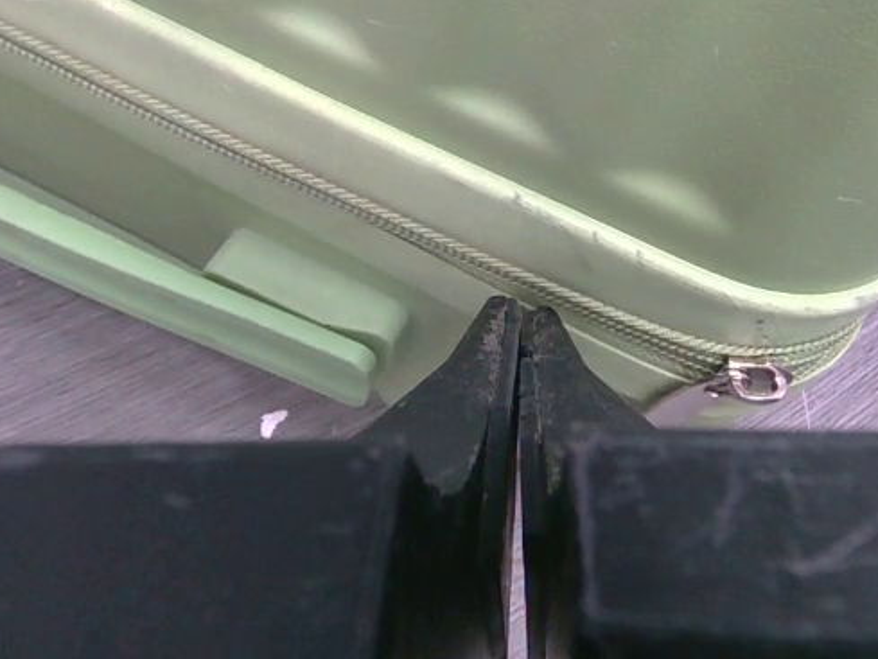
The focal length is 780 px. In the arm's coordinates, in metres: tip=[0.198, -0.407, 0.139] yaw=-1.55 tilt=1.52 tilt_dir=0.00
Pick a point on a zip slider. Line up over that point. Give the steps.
Zip slider: at (751, 381)
Going straight down, the gripper lands at: (518, 325)
Gap right in the image: about 0.041 m
Gap up in the image: about -0.013 m
Image right, in the arm's axes = (cos(yaw), sin(yaw)) = (cos(-1.55), sin(-1.55)) = (0.021, -1.000)
Image up, in the arm's axes = (-sin(yaw), cos(yaw)) = (1.000, 0.021)
Move = gap right * image right + gap up * image up = 0.041 * (0.021, -1.000) + (-0.013) * (1.000, 0.021) = (-0.012, -0.041) m
New position = tip + move = (0.198, -0.407) + (-0.012, -0.041) = (0.186, -0.448) m
Length of the move = sqrt((-0.012)^2 + (-0.041)^2) = 0.043 m
Lined up before the move (within 0.02 m)? 0.043 >= 0.02, so no
